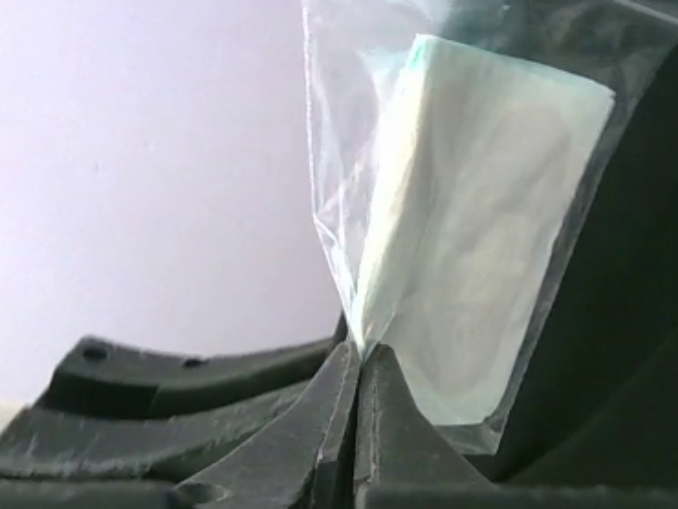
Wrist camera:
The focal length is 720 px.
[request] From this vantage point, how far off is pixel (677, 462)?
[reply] 23.1 centimetres
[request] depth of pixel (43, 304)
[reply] 70.7 centimetres
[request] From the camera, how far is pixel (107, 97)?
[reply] 69.2 centimetres
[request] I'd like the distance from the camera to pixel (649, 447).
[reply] 22.4 centimetres
